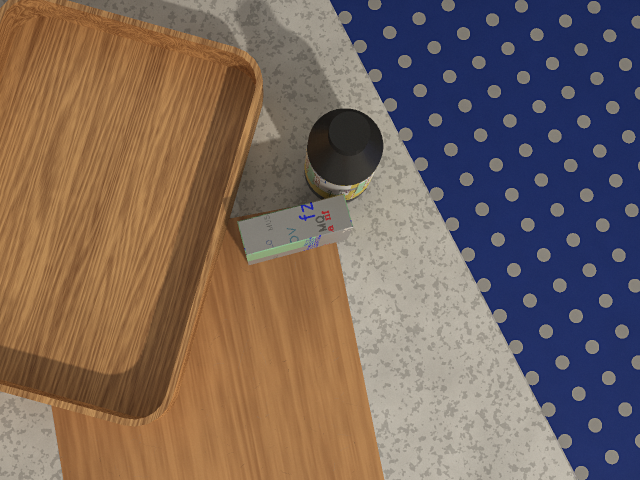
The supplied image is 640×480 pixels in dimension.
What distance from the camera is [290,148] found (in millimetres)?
835

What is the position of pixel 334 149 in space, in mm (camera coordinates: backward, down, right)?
(-706, -66, 11)

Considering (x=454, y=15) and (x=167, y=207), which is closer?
(x=167, y=207)

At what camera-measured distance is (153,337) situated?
0.804 metres

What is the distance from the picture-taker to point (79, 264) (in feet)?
2.656

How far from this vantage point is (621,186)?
1.519m

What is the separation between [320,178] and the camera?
2.472 ft

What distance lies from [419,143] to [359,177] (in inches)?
31.37

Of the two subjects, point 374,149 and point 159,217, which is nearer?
point 374,149

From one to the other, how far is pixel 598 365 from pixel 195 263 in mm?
868

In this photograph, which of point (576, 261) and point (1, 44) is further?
point (576, 261)

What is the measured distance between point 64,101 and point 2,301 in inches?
6.96

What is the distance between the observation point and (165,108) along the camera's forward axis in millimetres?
831

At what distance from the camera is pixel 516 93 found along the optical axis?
5.024 feet

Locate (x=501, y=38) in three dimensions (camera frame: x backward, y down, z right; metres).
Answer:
(-1.542, -0.320, 0.289)

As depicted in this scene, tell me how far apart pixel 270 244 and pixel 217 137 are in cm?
12.9

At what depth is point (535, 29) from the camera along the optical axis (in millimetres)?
1547
